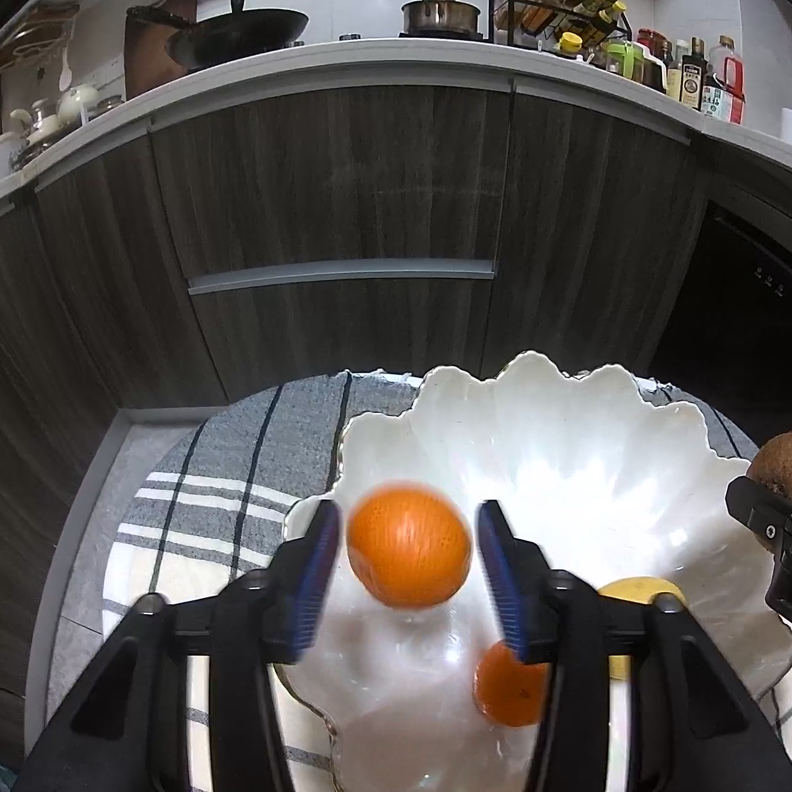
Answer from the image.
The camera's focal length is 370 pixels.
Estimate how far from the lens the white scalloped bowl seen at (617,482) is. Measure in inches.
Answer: 8.9 in
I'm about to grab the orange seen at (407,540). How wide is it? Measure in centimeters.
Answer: 3.7 cm
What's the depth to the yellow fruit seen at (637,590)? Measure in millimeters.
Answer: 139 mm
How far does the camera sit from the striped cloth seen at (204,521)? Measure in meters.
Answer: 0.224 m
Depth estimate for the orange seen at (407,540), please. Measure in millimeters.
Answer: 100 mm
